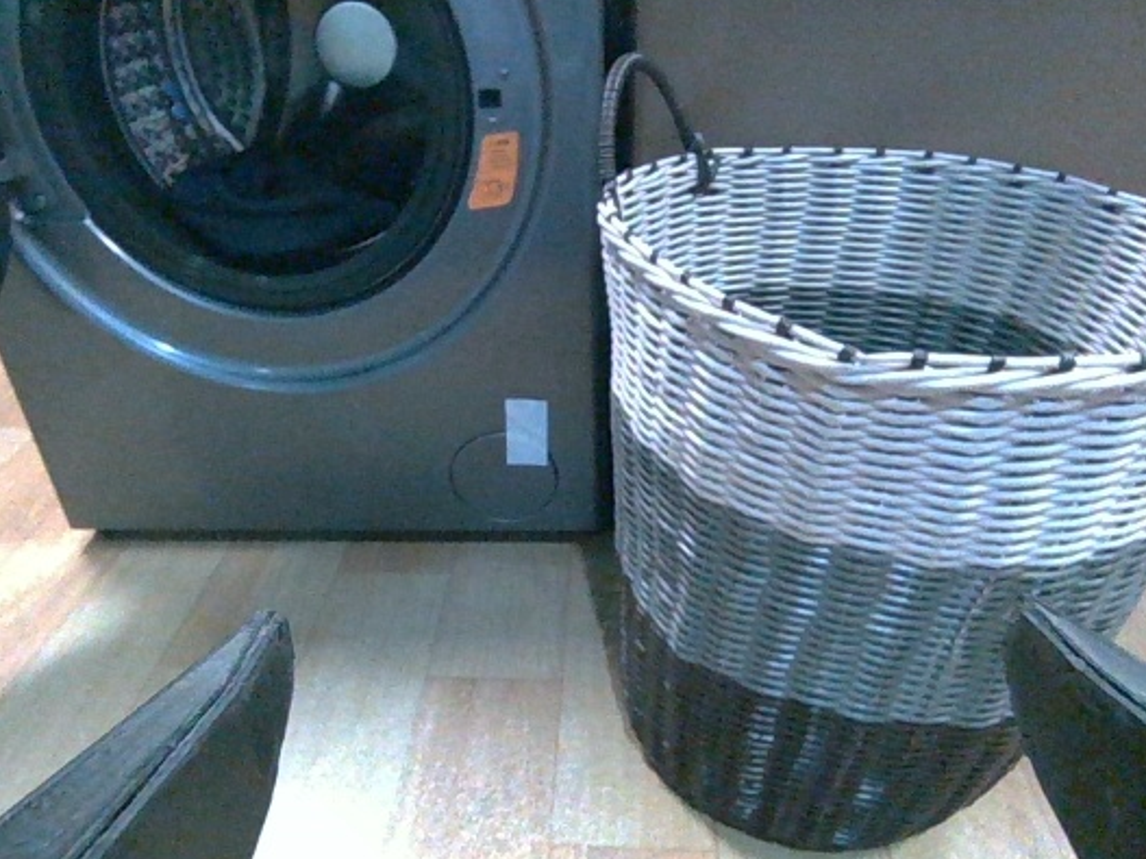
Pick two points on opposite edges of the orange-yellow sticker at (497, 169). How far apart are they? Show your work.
Real size ≈ 5.8 cm
Opposite edges: (490, 206), (505, 134)
Size in pixels = √((505 − 490)² + (206 − 134)²) = 74 px
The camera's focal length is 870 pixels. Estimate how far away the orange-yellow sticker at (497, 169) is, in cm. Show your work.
Distance = focal length × real size ÷ size in pixels = 870 × 5.8 ÷ 74 = 68.2 cm
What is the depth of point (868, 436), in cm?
43.1
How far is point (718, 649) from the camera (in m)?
0.58
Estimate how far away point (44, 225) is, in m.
0.74
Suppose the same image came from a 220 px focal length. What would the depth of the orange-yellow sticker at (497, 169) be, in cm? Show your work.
Distance = focal length × real size ÷ size in pixels = 220 × 5.8 ÷ 74 = 17.2 cm
